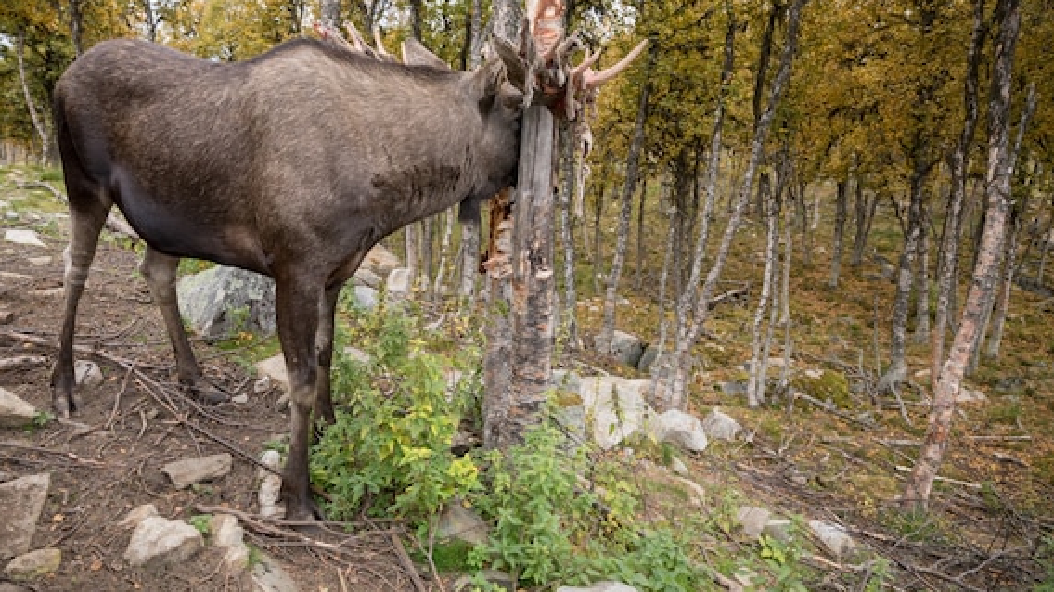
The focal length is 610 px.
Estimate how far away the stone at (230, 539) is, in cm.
380.3
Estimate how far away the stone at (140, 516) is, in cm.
398.6
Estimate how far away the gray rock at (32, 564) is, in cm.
340.0
